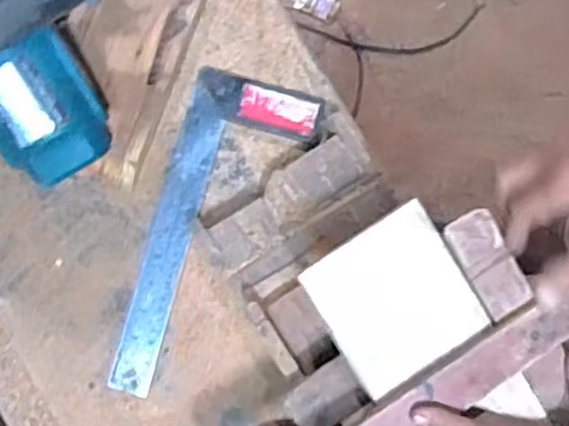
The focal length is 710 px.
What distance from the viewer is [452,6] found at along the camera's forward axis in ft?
4.465

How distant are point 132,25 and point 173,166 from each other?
0.134 meters

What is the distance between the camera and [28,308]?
65.5 centimetres

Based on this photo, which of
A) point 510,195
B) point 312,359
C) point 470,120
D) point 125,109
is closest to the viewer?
point 510,195

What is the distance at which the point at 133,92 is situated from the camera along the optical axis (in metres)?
0.641

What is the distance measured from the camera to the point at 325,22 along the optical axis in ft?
4.434

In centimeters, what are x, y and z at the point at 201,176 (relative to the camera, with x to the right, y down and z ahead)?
(-7.7, -3.4, 66.4)

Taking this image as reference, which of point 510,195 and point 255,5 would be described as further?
point 255,5

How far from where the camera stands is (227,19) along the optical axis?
2.243ft

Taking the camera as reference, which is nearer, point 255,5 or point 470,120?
point 255,5

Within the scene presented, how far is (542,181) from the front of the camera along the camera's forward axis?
1.608 ft

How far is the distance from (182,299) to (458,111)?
83.0cm

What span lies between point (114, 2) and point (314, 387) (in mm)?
389

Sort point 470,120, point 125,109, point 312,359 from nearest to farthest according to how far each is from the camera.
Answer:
1. point 312,359
2. point 125,109
3. point 470,120

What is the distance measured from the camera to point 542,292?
0.498 m

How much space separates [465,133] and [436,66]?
0.145 meters

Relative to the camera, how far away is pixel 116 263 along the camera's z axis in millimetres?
657

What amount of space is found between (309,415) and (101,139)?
11.13 inches

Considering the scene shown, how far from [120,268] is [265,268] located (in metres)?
0.142

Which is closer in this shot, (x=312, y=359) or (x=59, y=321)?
(x=312, y=359)

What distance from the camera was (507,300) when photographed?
1.734 ft

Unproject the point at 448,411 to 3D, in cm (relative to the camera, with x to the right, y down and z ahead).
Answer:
(11.8, 14.2, 50.8)

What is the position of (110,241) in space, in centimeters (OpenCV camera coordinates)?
(-16.1, 2.6, 65.8)
